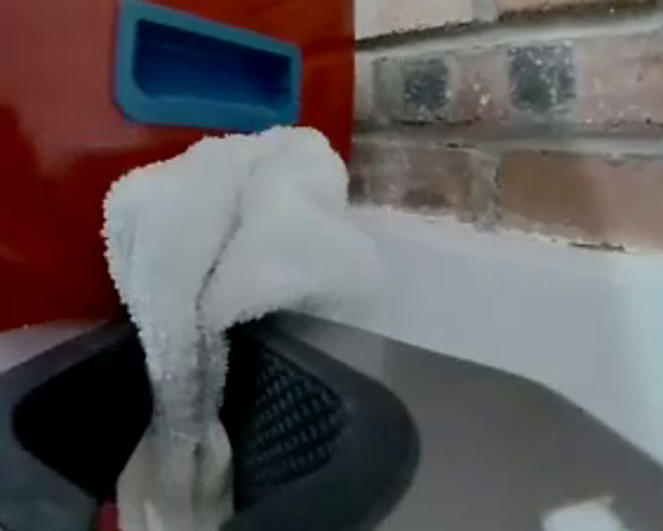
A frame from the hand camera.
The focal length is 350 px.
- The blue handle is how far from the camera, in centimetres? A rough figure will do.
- Its depth is about 10 centimeters.
